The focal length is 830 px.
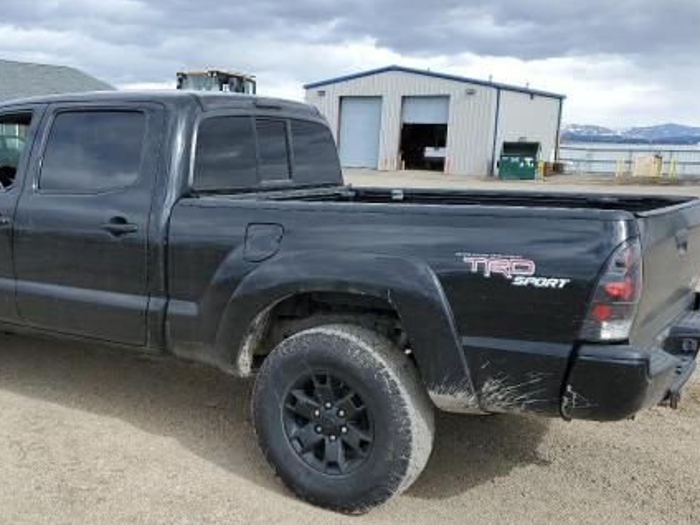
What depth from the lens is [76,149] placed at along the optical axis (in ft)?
15.0

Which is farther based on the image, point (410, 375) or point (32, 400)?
point (32, 400)

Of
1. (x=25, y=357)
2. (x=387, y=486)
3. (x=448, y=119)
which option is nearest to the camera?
(x=387, y=486)

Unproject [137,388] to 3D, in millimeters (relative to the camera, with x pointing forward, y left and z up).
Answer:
(5378, 1399, -832)

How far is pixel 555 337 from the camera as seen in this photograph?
10.7 feet

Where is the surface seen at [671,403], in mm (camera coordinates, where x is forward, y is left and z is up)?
(3685, -1378, -612)

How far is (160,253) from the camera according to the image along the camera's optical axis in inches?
163

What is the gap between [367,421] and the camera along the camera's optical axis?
12.0 ft

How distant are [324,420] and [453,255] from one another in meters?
0.96

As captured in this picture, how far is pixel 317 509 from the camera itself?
12.3ft

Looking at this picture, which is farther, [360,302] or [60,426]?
[60,426]

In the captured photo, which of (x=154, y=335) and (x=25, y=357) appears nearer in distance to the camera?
(x=154, y=335)

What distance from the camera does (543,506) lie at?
388 cm

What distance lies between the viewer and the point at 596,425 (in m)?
4.91

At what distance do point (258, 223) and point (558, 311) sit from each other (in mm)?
1427

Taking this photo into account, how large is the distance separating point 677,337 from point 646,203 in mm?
916

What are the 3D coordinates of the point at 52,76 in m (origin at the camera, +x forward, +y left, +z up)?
(36.09, 13.02, 8.12)

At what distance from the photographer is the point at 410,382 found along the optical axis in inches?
142

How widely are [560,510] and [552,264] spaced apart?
1.30 metres

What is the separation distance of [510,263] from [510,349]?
0.34 m

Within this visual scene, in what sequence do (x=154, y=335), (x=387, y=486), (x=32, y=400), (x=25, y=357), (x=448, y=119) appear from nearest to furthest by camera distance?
(x=387, y=486), (x=154, y=335), (x=32, y=400), (x=25, y=357), (x=448, y=119)

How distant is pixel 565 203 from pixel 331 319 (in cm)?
182

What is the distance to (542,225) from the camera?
3.23 meters
